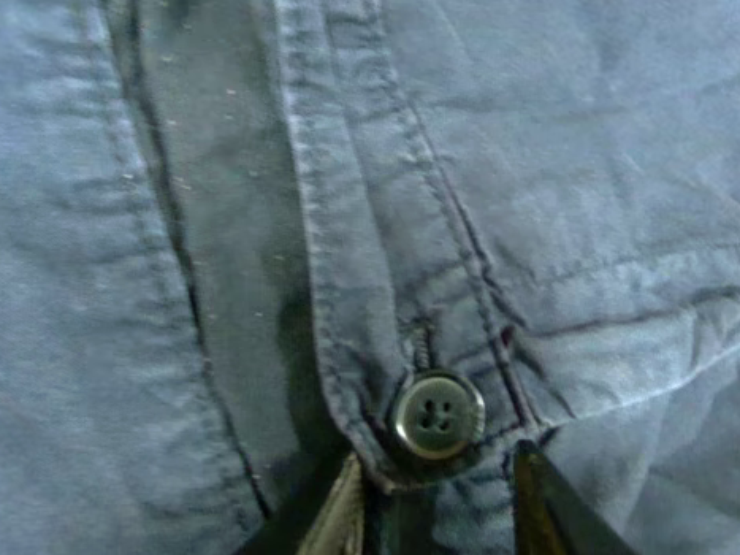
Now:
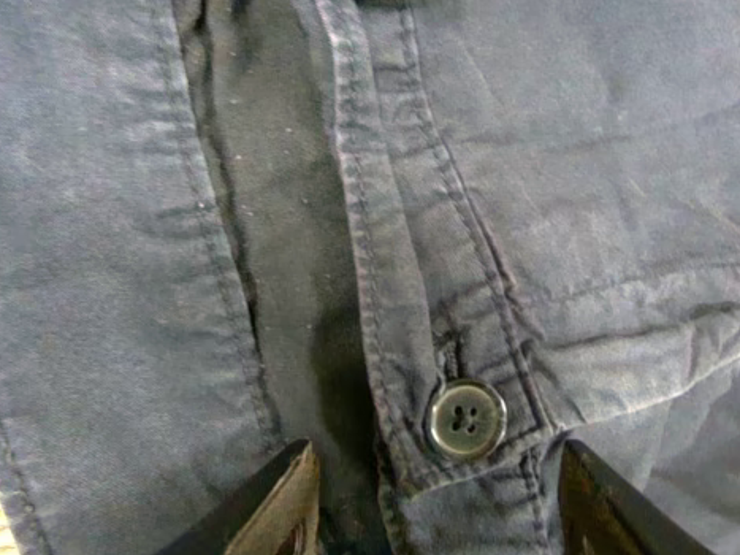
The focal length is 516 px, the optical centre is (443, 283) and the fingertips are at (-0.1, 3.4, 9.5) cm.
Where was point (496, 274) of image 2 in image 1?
[471, 253]
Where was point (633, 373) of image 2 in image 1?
[627, 363]
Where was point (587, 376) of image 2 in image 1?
[576, 367]
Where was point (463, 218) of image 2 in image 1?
[433, 190]
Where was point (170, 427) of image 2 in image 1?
[94, 433]
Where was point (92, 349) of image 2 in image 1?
out of view
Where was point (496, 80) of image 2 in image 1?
[472, 38]
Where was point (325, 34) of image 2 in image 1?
out of view
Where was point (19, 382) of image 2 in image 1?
out of view
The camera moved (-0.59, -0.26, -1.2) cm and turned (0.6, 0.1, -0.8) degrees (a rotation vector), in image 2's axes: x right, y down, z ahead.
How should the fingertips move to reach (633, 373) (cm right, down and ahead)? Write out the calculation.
Same point in image 1: (627, 363)
Lens distortion: small
Corrected for the turn = (627, 363) rotated by (-0.6, -0.1, 0.8) degrees = (625, 371)
Parallax in x = 625 - 633 = -8 px, too small to triangulate
Estimated depth ≈ 13.3 cm
Right of the camera = (x - centre x) × depth / focal length = (633 - 443) × 13.3 / 516 = 4.9 cm
Down from the camera = (y - centre y) × depth / focal length = (373 - 283) × 13.3 / 516 = 2.3 cm
From the fingertips = (right, down, depth) - fingertips = (4.9, 2.3, 13.3) - (-0.1, 3.4, 9.5) = (5.0, -1.1, 3.8) cm
Between the fingers? no
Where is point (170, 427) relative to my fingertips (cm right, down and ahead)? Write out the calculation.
Same point in image 1: (94, 433)
Lens distortion: small
Corrected for the turn = (94, 433) rotated by (-0.6, -0.1, 0.8) degrees = (90, 434)
Parallax in x = 90 - 170 = -80 px
Pixels from centre = 90 - 443 = -353 px
Depth = (focal length × move right - pixels from centre × move ahead) / parallax = (516 × (-0.59) - (-353) × (-1.2)) / (-80) = (-304.44 - 423.6) / (-80) = -728.04 / (-80) = 9.1 cm
Right of the camera = (x - centre x) × depth / focal length = (170 - 443) × 9.1 / 516 = -4.8 cm
Down from the camera = (y - centre y) × depth / focal length = (427 - 283) × 9.1 / 516 = 2.5 cm
From the fingertips = (right, down, depth) - fingertips = (-4.8, 2.5, 9.1) - (-0.1, 3.4, 9.5) = (-4.7, -0.9, -0.4) cm
Between the fingers? maybe
